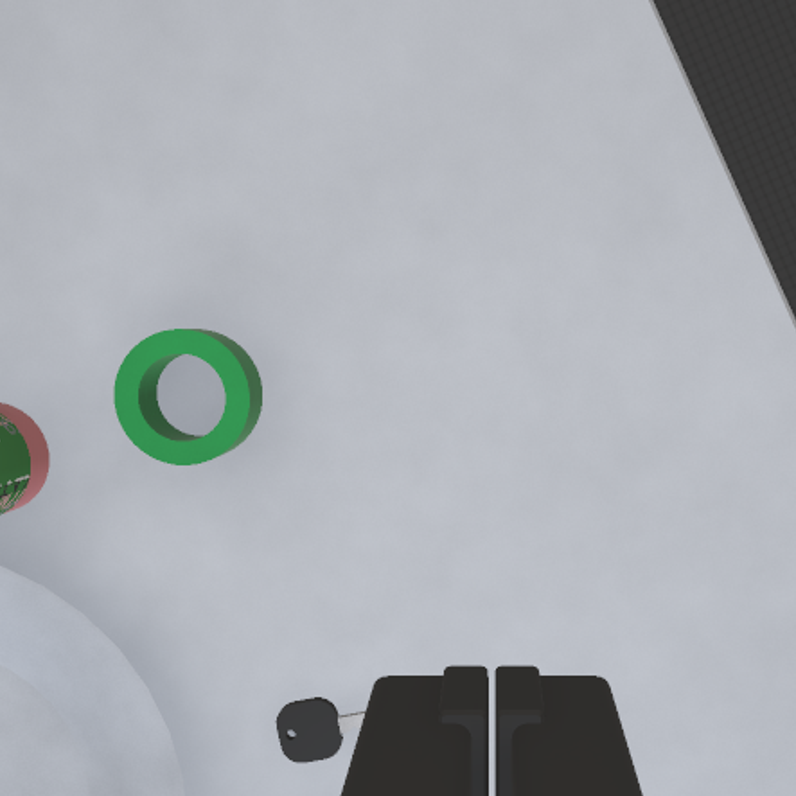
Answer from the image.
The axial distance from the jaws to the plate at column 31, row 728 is 9.2 inches.
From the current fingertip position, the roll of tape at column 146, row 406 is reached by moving 5.0 inches left, 0.8 inches up and 9.0 inches forward.
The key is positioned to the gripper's left.
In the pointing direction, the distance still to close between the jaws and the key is 9.1 inches.
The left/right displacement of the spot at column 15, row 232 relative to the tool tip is 7.1 inches left.
